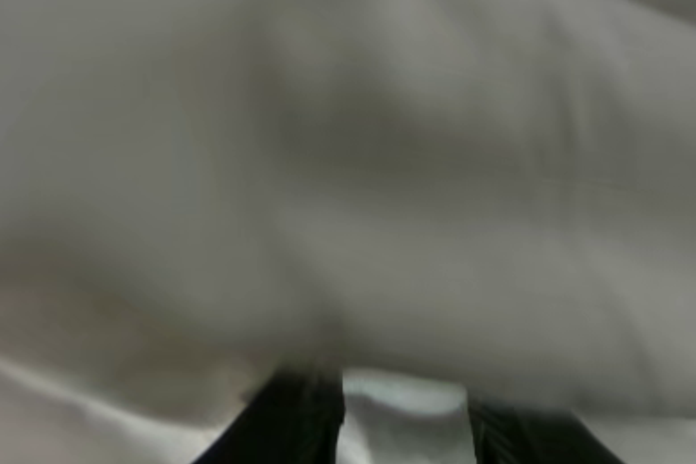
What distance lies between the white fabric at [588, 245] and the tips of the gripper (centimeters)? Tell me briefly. The fingertips are 3.6 cm from the white fabric at [588, 245].
